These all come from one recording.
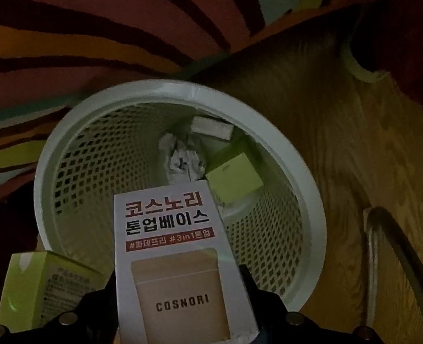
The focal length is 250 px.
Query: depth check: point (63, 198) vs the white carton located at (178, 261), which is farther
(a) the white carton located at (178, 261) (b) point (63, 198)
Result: b
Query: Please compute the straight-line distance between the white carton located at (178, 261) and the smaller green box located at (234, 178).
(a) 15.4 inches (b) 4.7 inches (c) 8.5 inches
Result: c
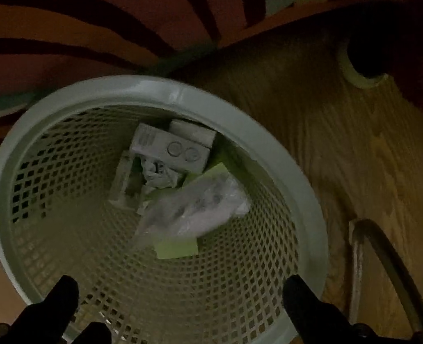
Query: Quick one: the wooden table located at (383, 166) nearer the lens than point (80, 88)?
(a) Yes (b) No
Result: b
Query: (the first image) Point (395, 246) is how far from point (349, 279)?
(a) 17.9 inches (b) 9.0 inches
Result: b
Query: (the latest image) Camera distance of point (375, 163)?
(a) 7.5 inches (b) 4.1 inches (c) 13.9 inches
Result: c
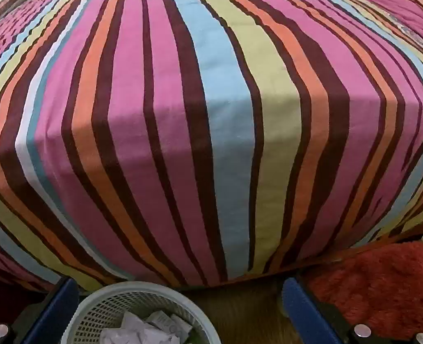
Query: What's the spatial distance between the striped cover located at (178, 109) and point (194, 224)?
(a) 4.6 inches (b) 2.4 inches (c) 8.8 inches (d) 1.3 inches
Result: a
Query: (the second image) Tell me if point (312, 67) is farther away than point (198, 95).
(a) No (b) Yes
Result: b
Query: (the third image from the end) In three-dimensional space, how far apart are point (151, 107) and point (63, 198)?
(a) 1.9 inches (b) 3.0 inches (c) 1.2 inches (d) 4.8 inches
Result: d
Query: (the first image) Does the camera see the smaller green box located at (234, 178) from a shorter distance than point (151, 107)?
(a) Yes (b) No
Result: b
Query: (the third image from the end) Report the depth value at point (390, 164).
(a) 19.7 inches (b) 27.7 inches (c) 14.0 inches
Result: c
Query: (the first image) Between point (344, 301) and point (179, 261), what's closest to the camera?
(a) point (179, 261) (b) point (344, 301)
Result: a
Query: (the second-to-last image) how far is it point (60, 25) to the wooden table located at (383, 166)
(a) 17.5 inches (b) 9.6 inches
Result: a
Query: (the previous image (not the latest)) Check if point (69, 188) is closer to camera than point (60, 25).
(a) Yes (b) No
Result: b
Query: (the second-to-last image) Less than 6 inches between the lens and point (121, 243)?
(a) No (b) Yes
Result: a
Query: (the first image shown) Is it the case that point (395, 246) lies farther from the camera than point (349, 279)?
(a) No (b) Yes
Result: a
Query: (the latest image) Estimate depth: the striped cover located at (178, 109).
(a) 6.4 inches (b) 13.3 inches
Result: a
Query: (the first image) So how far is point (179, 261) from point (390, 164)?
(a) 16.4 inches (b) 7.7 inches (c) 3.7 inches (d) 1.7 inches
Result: a
